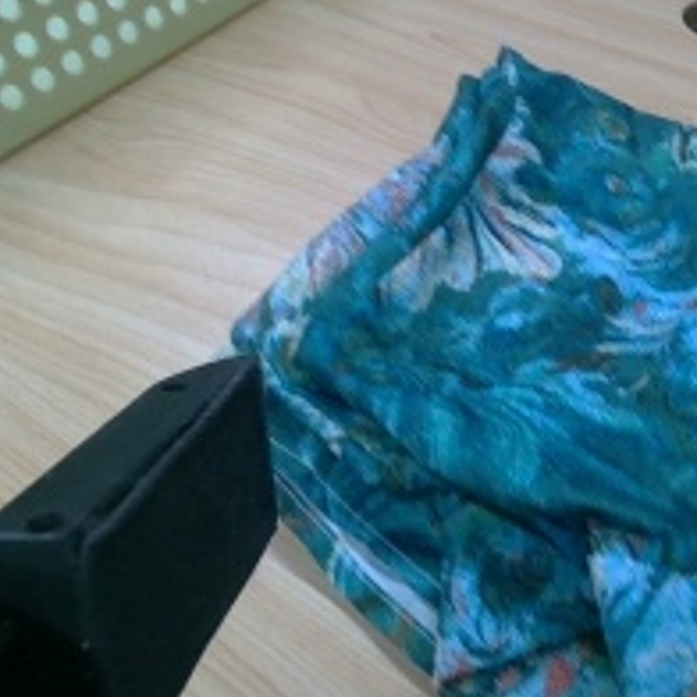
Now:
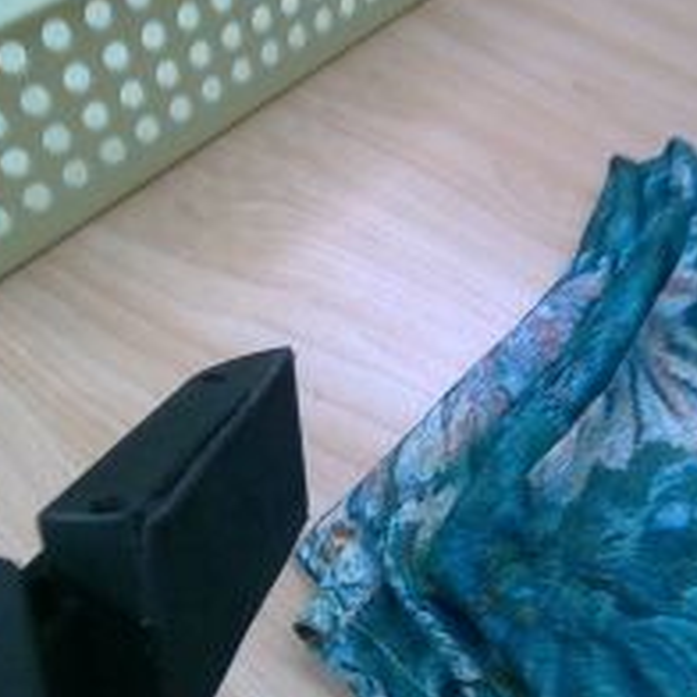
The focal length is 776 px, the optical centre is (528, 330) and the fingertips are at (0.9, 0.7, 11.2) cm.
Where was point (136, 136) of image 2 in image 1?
[33, 85]
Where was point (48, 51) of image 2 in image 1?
out of view
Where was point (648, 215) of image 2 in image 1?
[483, 104]
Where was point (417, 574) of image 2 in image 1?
[289, 368]
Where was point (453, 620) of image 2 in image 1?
[321, 398]
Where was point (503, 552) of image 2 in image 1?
[357, 337]
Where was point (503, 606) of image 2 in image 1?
[358, 372]
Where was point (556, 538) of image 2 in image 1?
[407, 335]
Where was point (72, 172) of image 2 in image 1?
out of view
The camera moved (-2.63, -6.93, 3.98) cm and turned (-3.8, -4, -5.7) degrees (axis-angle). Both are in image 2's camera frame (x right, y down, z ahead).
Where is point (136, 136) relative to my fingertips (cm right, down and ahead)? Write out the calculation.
Same point in image 1: (33, 85)
Lens distortion: small
Without the rotation = (33, 85) rotated by (3.8, 4, 5.7) degrees = (123, -7)
Disparity in y = -7 - 136 = -143 px
Pixels from centre = -7 - 330 = -337 px
Depth = (focal length * move down - pixels from centre * move ahead) / disparity = (776 * (-6.93) - (-337) * 3.98) / (-143) = (-5377.68 - (-1341.26)) / (-143) = -4036.42 / (-143) = 28.2 cm
Right of the camera = (x - centre x) * depth / focal length = (136 - 528) * 28.2 / 776 = -14.2 cm
Down from the camera = (y - centre y) * depth / focal length = (136 - 330) * 28.2 / 776 = -7.0 cm
From the fingertips = (right, down, depth) - fingertips = (-14.2, -7.0, 28.2) - (0.9, 0.7, 11.2) = (-15.1, -7.7, 17.0) cm
Is that point where the fingertips would close? no
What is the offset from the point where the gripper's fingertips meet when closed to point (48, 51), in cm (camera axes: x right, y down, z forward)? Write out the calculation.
Same point in image 1: out of view, so can't triangulate
Depth by eye: about 23.3 cm
Right of the camera: about -14.6 cm
Down from the camera: about -8.5 cm
From the fingertips = (right, down, depth) - fingertips = (-14.6, -8.5, 23.3) - (0.9, 0.7, 11.2) = (-15.5, -9.2, 12.1) cm
Is that point where the fingertips would close? no
